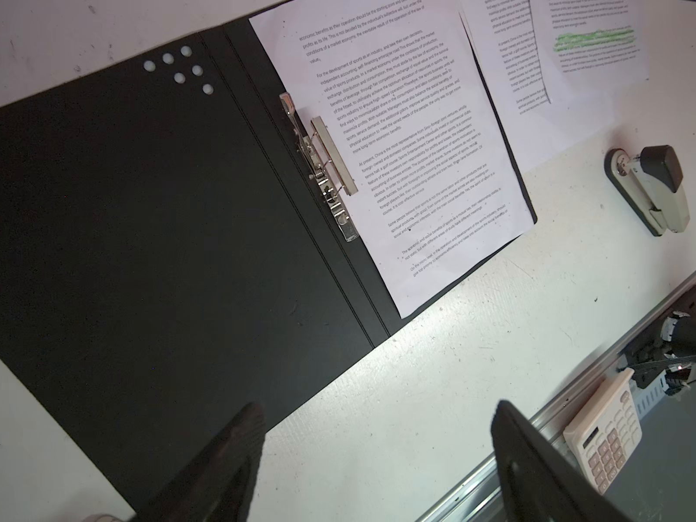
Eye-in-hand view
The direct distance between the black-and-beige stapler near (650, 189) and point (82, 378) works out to 64.9 centimeters.
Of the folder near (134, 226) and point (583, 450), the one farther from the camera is point (583, 450).
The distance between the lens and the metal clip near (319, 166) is 27.6 centimeters.
